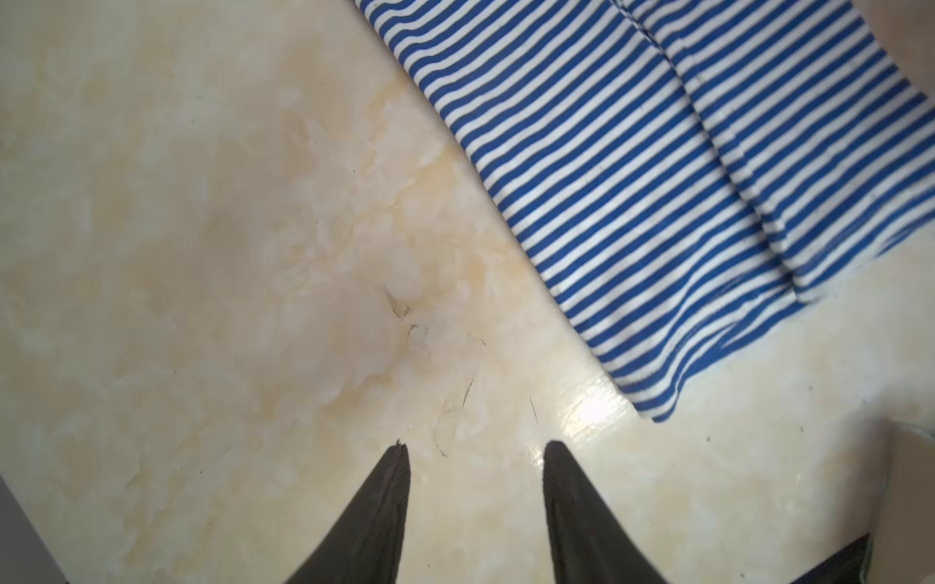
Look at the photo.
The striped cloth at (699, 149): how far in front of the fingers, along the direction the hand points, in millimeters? The striped cloth at (699, 149) is 121 millimeters ahead.
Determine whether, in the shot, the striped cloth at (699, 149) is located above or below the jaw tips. In the shot, the striped cloth at (699, 149) is above the jaw tips.
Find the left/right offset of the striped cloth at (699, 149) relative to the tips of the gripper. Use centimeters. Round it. 12 centimeters to the right, roughly.
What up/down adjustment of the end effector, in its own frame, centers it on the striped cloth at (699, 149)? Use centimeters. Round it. Move 7 centimeters up.
